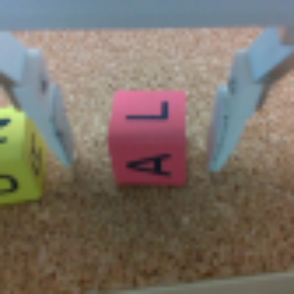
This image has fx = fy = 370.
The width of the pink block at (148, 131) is three centimetres.
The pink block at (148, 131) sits seventeen centimetres from the camera.
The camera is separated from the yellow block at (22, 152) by seventeen centimetres.
